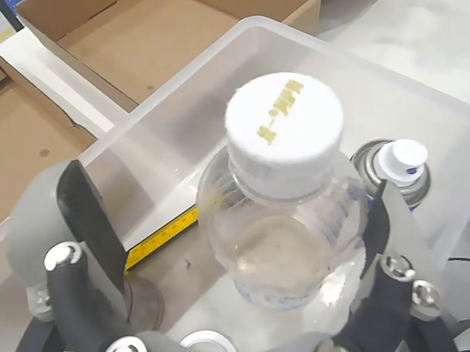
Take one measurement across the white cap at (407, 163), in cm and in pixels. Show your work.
Physical size ≈ 2.3 cm
Edges: (379, 149), (423, 171)
Size in pixels = √((423 − 379)² + (171 − 149)²) = 49 px
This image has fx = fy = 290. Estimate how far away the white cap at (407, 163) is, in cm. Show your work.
Distance = focal length × physical size ÷ size in pixels = 290 × 2.3 ÷ 49 = 13.6 cm
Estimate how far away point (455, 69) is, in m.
0.312
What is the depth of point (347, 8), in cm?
38.6
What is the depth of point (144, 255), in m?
0.231
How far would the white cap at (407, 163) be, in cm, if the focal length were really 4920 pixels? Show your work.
Distance = focal length × physical size ÷ size in pixels = 4920 × 2.3 ÷ 49 = 230.9 cm
